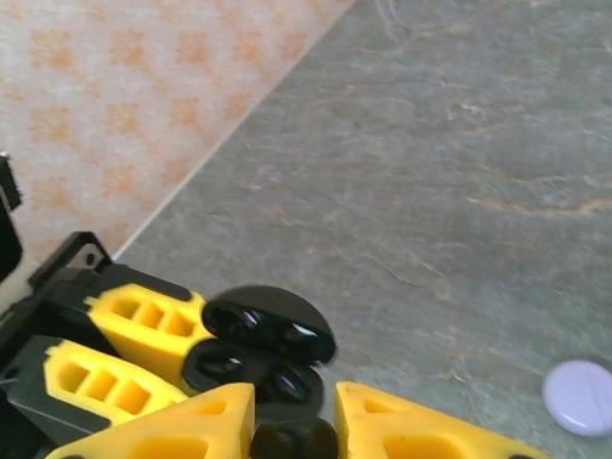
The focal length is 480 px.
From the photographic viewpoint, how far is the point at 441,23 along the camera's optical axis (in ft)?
2.007

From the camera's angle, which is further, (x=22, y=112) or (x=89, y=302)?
(x=22, y=112)

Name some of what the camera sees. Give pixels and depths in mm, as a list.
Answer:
- black earbud (298, 458): 90 mm
- lilac round case (584, 396): 320 mm
- open case (266, 352): 163 mm

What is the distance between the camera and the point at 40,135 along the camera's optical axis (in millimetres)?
602

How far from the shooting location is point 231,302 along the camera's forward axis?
0.158 meters

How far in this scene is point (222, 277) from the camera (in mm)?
548

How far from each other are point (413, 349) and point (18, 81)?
544 mm

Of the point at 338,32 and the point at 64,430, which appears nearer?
the point at 64,430

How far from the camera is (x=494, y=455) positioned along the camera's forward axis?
64 mm

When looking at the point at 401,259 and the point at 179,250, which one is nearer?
the point at 401,259

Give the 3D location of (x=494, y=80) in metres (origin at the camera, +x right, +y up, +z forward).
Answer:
(0.207, 0.163, 0.522)

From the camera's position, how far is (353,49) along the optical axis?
665mm

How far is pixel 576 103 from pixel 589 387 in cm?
27.7

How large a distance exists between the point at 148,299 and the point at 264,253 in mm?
358

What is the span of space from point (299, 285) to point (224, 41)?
42.0cm

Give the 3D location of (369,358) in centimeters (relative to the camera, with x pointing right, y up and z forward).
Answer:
(5.6, -11.4, 42.0)

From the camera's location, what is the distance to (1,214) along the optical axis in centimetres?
15.2

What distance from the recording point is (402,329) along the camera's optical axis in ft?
1.381
